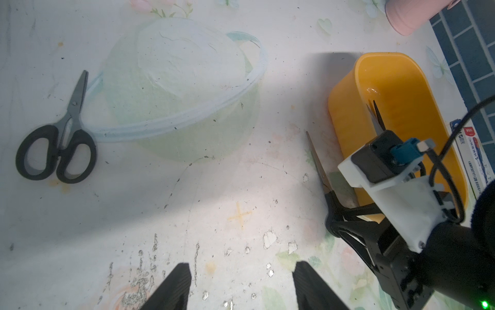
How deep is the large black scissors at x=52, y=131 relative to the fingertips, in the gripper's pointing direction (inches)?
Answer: 4.1 in.
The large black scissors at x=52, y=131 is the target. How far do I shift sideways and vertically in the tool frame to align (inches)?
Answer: 7.3 in left, 1.5 in up.
